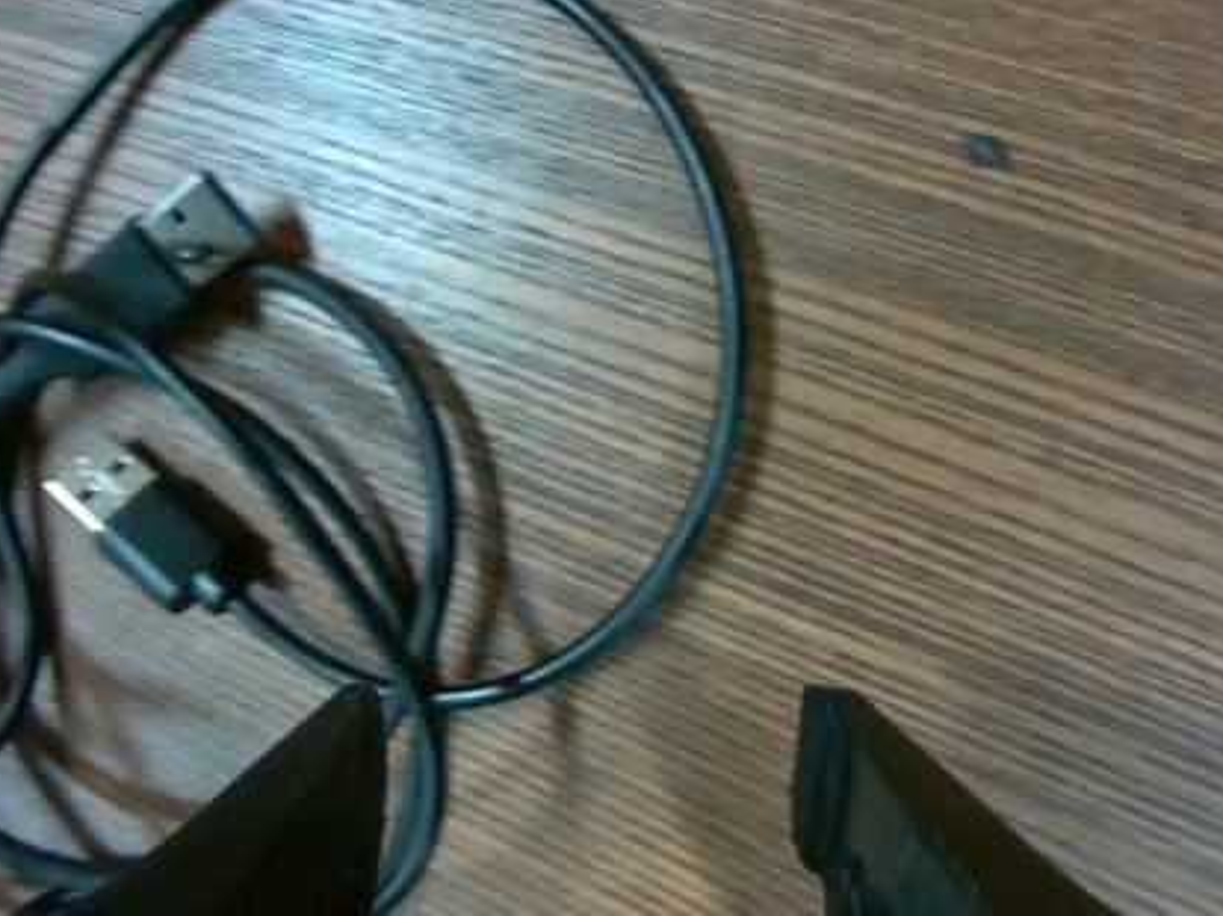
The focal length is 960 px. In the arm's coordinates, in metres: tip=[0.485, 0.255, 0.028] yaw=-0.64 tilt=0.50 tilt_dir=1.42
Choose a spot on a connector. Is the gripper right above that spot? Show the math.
Connector: at (113, 491)
Going straight down, the gripper lands at: (668, 644)
Gap right in the image ~ -0.084 m
Gap up in the image ~ 0.019 m
Image right, in the arm's axes = (cos(yaw), sin(yaw)) = (cos(-0.64), sin(-0.64)) = (0.802, -0.597)
Image up, in the arm's axes = (-sin(yaw), cos(yaw)) = (0.597, 0.802)
Move = gap right * image right + gap up * image up = -0.084 * (0.802, -0.597) + 0.019 * (0.597, 0.802) = (-0.056, 0.065) m
Target = tip + move = (0.485, 0.255) + (-0.056, 0.065) = (0.429, 0.320) m
Distance to move = sqrt((-0.056)**2 + 0.065**2) = 0.086 m
Lined up (within 0.02 m)? 0.086 >= 0.02, so no
